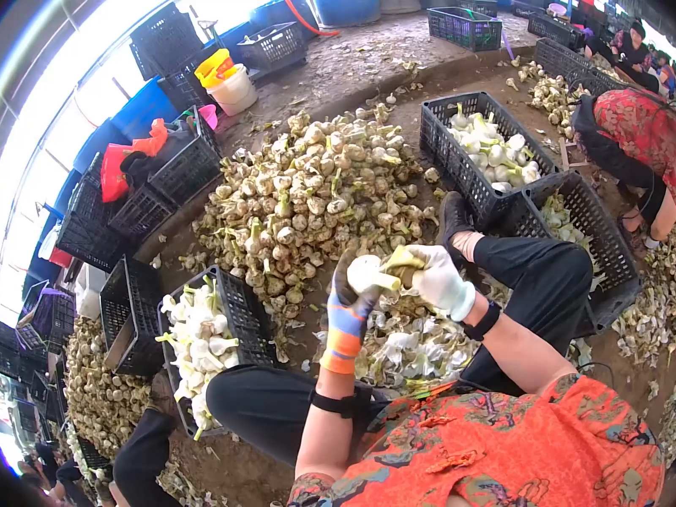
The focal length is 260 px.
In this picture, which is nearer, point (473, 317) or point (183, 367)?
point (473, 317)

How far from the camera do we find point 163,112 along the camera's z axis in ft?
4.355

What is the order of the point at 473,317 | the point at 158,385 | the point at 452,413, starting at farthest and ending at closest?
1. the point at 158,385
2. the point at 473,317
3. the point at 452,413

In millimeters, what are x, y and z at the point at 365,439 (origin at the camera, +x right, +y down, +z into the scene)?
(40, 302, 345)

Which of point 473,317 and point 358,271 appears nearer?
point 473,317

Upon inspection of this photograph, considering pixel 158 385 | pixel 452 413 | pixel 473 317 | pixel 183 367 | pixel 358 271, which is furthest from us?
pixel 158 385

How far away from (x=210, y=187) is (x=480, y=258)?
1028mm

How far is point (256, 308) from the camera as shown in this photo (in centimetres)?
78.5

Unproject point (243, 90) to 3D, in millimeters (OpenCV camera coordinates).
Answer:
(-489, -828, 1071)

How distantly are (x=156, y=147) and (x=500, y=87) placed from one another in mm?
1703

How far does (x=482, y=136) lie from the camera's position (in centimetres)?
65.2

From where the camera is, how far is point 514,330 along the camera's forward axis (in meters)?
0.292

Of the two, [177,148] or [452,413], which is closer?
[452,413]

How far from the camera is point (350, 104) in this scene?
1046 millimetres

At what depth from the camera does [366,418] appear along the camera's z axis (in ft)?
1.213

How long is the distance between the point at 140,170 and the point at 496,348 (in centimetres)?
123.3

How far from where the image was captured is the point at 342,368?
34.7cm

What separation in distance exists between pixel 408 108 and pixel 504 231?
732mm

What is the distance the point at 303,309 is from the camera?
77.5cm

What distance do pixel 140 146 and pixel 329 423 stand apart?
3.752 feet

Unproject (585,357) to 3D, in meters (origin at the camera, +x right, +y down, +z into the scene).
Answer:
(0.764, 0.316, 0.478)

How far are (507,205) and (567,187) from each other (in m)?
0.264

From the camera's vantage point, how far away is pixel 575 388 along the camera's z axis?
16.4 centimetres
